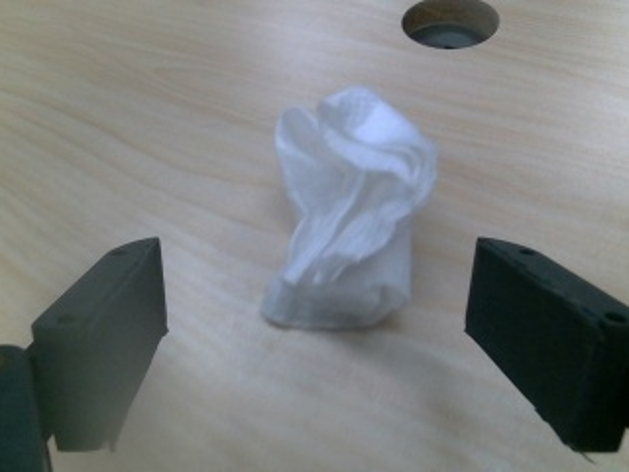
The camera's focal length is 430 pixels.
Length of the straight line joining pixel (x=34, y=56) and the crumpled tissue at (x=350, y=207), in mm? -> 253 millimeters.
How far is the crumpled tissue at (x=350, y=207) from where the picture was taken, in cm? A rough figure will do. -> 14 centimeters.
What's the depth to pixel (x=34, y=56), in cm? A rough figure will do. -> 26 centimeters.
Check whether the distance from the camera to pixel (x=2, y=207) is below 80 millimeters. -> No.
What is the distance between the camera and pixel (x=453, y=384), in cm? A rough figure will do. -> 14 centimeters.
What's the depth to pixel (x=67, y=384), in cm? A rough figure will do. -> 6 centimeters.
